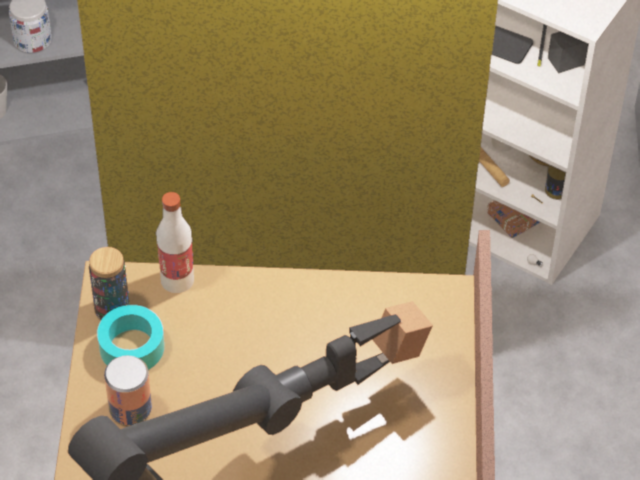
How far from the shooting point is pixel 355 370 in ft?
10.422

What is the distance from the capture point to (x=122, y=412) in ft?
10.551

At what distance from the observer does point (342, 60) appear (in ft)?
11.164

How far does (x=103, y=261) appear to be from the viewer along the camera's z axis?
129.18 inches

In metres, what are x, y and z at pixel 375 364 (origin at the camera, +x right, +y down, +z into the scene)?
(0.094, 0.212, 3.232)

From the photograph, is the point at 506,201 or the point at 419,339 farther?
the point at 506,201

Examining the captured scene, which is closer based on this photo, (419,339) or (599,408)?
(419,339)

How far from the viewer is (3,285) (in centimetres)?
427.4

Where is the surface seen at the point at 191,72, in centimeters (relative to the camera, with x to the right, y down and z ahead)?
(-23.3, -30.3, 344.3)

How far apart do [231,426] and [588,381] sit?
4.456 feet

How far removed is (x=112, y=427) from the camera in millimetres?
2747

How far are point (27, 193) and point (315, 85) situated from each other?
1.204 meters

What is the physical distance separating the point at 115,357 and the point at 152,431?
1.605ft

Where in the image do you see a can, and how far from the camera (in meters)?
(128, 390), 3.166 meters

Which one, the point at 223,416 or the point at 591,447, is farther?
the point at 591,447

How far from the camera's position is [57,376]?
4124 mm

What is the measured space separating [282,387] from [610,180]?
5.317 ft

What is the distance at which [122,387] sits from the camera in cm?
316.7
